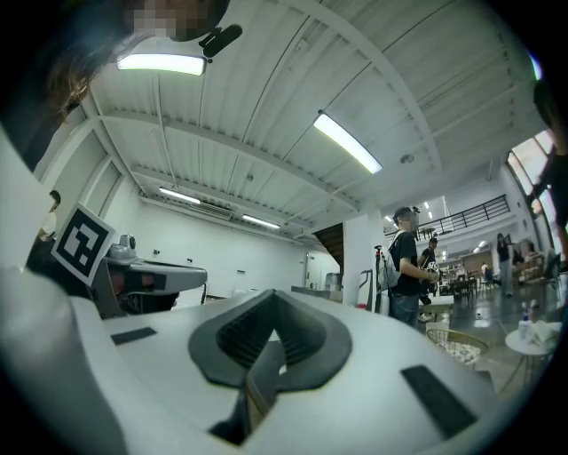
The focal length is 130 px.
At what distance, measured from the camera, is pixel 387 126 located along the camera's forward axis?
1201mm

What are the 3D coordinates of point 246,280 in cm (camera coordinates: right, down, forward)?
(-111.0, 186.3, 440.1)

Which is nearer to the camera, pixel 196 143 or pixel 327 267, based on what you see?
pixel 196 143

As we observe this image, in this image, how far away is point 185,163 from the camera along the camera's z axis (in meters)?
2.331

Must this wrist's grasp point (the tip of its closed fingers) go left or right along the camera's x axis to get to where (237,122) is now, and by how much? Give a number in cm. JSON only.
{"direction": "left", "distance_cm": 55.0}

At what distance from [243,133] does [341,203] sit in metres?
2.272

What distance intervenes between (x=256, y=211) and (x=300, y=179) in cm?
167.6

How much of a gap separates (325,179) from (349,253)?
6.245 ft

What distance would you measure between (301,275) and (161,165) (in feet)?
19.003

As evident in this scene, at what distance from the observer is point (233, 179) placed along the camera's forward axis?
2741 mm

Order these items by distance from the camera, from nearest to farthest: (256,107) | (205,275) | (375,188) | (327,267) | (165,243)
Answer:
1. (205,275)
2. (256,107)
3. (375,188)
4. (165,243)
5. (327,267)

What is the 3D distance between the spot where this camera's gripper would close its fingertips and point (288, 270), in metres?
5.324

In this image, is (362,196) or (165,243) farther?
(165,243)

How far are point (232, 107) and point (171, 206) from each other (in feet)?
12.375

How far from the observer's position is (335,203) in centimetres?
309.9

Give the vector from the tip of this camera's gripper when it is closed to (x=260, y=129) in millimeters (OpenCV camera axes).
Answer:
(-239, -1404, 1503)

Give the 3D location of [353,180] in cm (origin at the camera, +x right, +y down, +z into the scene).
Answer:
(132.3, -80.6, 210.0)

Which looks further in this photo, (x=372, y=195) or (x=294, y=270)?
(x=294, y=270)

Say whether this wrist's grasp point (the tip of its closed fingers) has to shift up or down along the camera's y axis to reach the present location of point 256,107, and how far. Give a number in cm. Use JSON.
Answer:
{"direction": "up", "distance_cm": 151.1}

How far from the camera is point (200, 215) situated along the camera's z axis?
3940 mm

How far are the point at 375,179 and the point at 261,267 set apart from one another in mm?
4293

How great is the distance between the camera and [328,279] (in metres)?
4.110

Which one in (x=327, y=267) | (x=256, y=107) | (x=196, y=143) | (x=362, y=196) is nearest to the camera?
(x=256, y=107)

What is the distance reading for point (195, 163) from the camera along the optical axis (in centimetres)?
230.5

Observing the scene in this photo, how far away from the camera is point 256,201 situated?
3.488 meters

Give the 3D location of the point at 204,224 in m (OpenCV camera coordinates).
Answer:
(-2.482, -0.080, 4.182)

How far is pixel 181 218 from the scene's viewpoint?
3870 millimetres
